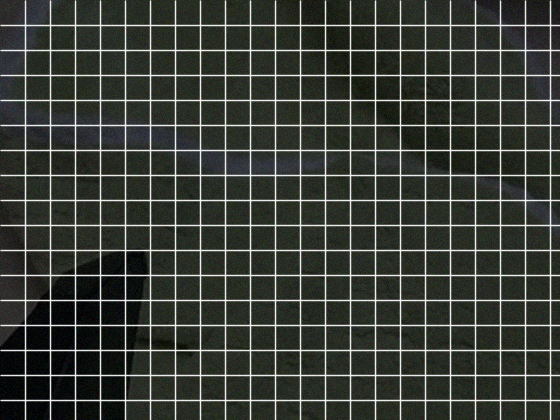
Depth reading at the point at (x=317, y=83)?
0.301 metres
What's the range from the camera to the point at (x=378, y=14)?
0.283 metres
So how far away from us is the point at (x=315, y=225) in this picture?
0.262 metres
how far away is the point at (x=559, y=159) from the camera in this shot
0.275 metres
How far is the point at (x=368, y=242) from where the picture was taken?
0.251 metres
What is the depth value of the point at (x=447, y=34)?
0.285 metres
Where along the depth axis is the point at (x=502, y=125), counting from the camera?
0.278 metres
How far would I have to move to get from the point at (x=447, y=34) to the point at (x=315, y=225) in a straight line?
0.092 metres
